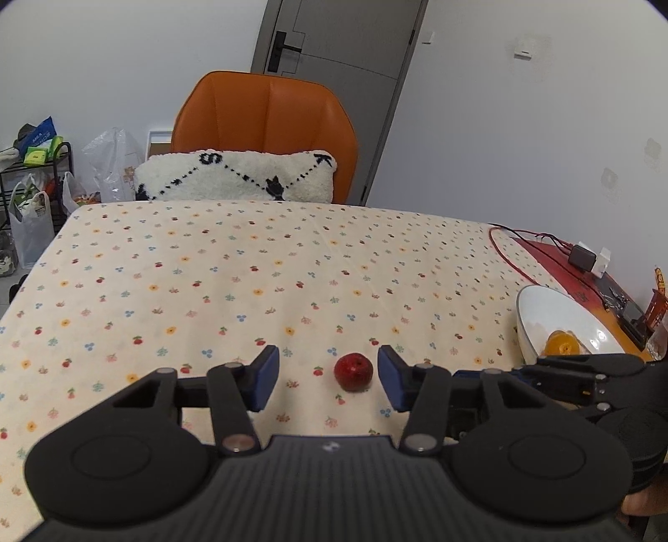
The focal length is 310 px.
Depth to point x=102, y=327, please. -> The distance from the camera to point x=102, y=327 comes out to 7.0 inches.
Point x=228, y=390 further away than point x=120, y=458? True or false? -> True.
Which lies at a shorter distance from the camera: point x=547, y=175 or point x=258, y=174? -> Measured from the camera, the closer of point x=547, y=175 and point x=258, y=174 is point x=258, y=174.
